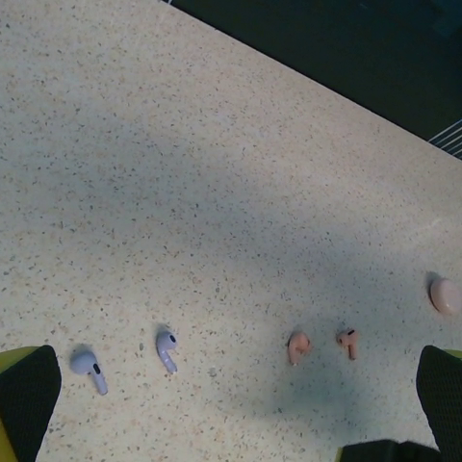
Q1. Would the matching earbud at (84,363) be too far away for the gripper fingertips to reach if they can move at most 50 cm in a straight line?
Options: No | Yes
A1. No

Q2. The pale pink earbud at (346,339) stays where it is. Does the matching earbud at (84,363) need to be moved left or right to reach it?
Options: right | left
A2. right

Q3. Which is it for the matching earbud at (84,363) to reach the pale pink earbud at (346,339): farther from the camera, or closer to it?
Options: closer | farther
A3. farther

